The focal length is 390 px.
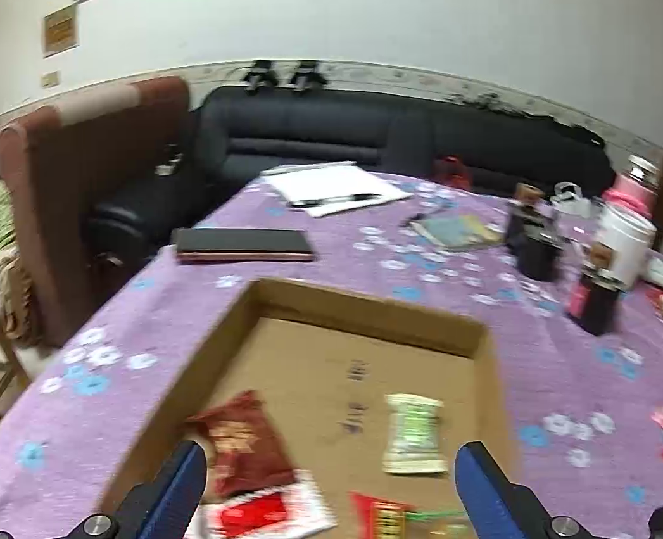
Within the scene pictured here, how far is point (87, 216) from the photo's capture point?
3.853 feet

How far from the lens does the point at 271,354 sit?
0.301 m

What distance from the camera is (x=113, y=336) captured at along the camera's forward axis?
11.62 inches

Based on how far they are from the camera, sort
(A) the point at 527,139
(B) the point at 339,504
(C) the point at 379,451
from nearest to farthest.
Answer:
(B) the point at 339,504 → (C) the point at 379,451 → (A) the point at 527,139

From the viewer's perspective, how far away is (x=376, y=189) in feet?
2.109

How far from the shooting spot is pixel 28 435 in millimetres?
196

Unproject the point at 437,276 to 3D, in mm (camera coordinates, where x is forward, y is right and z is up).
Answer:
(429, 120, -6)

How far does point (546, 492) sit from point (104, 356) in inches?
13.79

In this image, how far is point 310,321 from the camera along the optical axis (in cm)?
33.3

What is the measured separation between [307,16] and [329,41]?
16.1 cm

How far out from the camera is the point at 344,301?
0.319 meters

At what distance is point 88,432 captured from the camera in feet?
0.693

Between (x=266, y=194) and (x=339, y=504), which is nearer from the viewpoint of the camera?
(x=339, y=504)

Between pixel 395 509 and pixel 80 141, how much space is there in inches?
53.99

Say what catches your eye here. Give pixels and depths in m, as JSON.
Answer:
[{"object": "shallow cardboard box", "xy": [273, 299], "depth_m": 0.333}, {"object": "dark flat case", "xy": [245, 246], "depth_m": 0.430}, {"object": "black sofa", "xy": [400, 132], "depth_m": 1.415}, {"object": "pen", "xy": [365, 197], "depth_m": 0.610}]

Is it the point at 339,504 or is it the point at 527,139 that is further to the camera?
the point at 527,139

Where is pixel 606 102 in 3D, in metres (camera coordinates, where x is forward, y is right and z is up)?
(1.364, 1.257, 0.849)

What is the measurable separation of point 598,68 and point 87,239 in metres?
2.233
